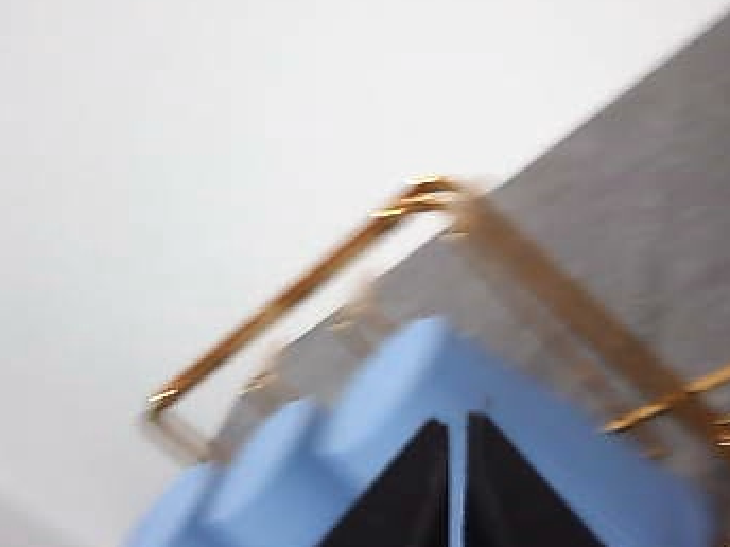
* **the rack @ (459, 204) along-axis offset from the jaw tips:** 20.3cm
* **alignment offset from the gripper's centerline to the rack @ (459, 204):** 0.2cm to the right, then 4.2cm down
